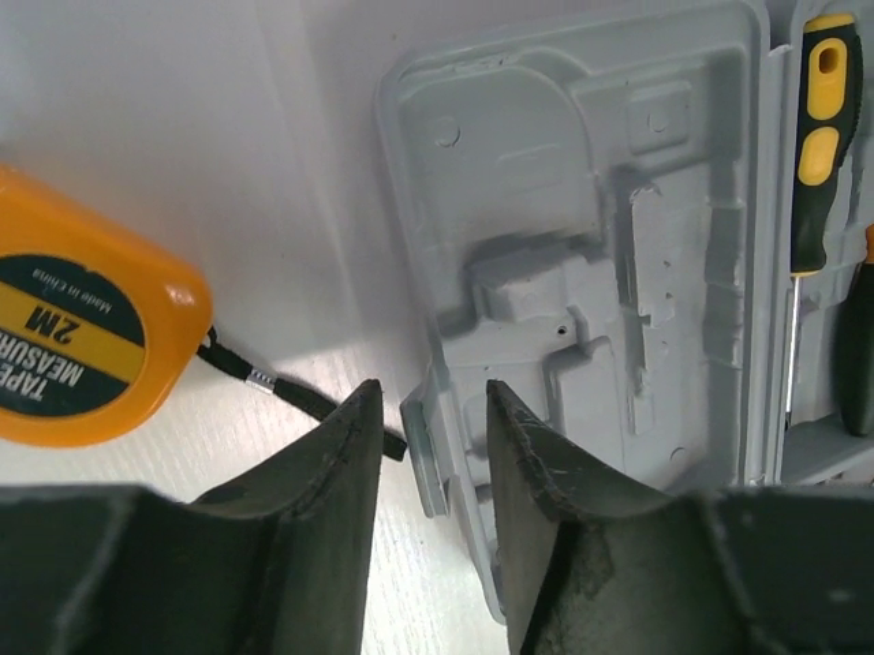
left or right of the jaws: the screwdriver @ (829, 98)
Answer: right
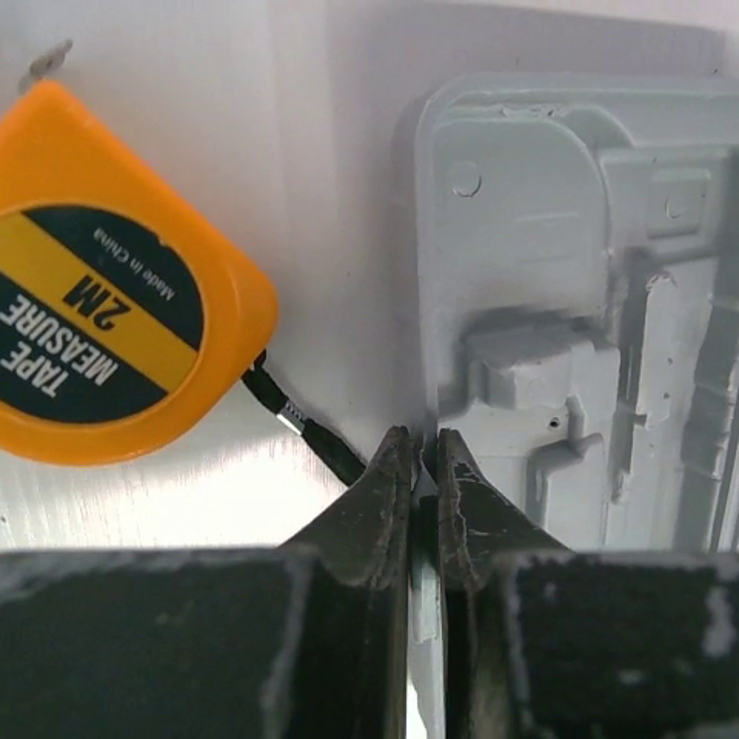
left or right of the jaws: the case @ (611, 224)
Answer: right
